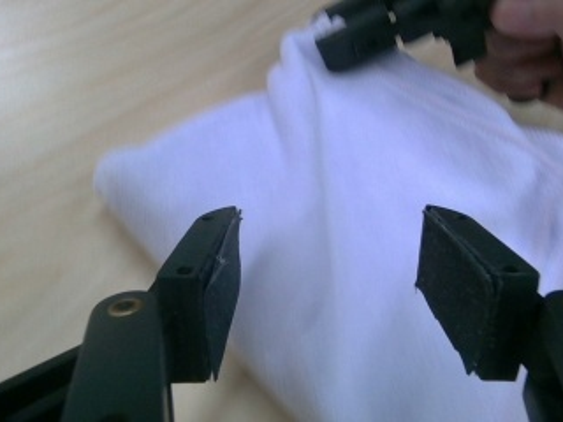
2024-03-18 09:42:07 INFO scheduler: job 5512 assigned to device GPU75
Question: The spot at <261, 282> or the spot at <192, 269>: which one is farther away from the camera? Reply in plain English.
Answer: The spot at <261, 282> lies farther out.

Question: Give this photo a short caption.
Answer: White cloth held on a wooden surface

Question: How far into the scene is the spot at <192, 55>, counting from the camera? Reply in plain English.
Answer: Looks like 25.6 cm.

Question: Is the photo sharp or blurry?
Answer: Rather blurry, especially the fabric.

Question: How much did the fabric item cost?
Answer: Can't tell from the photo.

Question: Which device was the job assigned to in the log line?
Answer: The job was assigned to GPU75.

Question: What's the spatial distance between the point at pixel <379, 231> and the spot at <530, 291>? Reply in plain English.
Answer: It comes to 12.6 cm.

